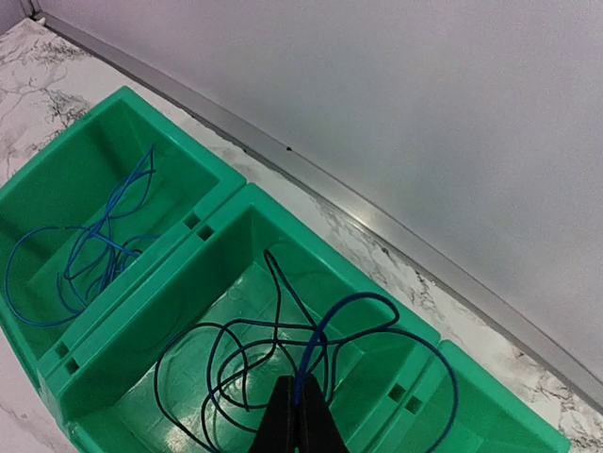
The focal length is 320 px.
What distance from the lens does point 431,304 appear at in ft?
0.730

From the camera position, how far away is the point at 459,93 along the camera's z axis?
0.147 metres

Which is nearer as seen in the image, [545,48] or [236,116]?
[545,48]

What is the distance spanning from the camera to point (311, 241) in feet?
0.484

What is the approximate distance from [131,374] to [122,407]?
1.35 inches

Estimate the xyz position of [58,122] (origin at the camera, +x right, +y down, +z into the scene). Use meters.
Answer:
(-0.246, -0.107, 0.269)

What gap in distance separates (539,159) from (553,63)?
0.183 ft

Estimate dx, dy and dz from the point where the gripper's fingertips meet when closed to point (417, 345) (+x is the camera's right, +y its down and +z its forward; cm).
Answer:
(5.4, 0.3, 3.8)

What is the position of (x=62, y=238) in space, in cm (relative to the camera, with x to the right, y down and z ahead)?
(-17.7, 1.1, 20.7)

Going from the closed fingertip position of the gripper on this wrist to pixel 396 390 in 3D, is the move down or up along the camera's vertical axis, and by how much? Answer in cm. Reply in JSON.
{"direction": "down", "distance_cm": 1.9}

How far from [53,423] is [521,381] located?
35.8 cm

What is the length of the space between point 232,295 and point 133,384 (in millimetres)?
90

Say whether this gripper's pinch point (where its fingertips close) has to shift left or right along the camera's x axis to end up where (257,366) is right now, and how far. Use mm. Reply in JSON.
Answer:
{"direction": "left", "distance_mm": 24}

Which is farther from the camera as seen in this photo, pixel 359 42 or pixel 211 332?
pixel 211 332

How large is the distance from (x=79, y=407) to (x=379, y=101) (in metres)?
0.244

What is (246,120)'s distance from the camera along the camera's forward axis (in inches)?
11.49

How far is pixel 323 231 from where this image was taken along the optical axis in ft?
0.783

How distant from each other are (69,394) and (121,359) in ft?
0.108

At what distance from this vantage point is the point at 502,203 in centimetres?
17.6

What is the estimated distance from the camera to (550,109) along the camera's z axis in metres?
0.116

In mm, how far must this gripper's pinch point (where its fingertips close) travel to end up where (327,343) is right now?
105

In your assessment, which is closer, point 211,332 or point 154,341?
point 154,341

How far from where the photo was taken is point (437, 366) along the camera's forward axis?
0.415 feet

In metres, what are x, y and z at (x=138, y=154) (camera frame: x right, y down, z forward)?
(-0.118, -0.053, 0.225)

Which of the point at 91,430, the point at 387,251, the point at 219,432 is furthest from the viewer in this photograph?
the point at 387,251

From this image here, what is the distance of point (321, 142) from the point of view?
251mm

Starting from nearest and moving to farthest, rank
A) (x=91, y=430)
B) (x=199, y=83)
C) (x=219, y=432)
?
1. (x=91, y=430)
2. (x=219, y=432)
3. (x=199, y=83)
